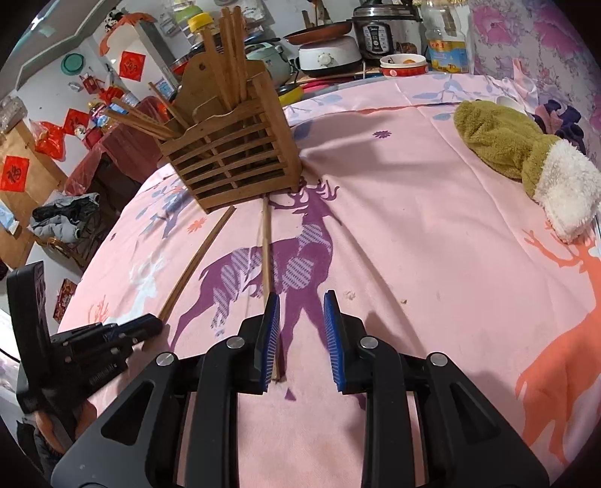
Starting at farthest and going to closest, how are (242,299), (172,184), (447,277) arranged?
(172,184) → (242,299) → (447,277)

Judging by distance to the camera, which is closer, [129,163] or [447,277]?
[447,277]

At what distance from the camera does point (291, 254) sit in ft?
0.65

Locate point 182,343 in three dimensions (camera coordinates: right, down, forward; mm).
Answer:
(-108, 94, 175)

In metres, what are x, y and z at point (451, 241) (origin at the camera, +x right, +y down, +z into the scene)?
(0.115, 0.001, 0.150)

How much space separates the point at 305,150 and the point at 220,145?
0.13 meters

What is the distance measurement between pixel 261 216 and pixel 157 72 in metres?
2.45

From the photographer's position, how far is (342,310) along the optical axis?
5.93 inches

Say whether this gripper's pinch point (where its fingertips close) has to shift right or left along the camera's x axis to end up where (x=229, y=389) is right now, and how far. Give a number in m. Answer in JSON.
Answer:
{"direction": "left", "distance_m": 0.022}

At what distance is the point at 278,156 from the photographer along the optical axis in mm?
233

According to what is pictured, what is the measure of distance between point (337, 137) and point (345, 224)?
175 mm

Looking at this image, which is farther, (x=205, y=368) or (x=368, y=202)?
(x=368, y=202)

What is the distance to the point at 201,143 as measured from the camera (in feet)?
0.75

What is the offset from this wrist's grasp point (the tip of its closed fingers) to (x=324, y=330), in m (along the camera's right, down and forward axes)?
(0.014, 0.024, 0.017)

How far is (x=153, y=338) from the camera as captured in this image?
189 mm

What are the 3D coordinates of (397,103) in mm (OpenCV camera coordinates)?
(170, -241, 331)

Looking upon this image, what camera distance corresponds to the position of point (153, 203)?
0.42 m

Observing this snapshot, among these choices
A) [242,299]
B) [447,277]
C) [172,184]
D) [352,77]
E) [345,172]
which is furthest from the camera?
[352,77]

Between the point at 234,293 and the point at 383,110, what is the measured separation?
13.94 inches

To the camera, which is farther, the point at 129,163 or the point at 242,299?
the point at 129,163

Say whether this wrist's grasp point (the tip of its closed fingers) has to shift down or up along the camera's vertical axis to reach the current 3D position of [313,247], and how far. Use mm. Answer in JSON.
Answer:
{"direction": "up", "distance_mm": 30}

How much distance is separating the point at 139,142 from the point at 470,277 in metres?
2.06

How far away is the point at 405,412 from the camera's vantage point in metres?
0.04

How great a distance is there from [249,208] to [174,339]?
6.72 inches

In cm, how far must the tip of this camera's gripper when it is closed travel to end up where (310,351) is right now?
3.9

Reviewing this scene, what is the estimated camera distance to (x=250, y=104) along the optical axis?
0.626 feet

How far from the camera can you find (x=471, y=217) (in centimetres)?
15.5
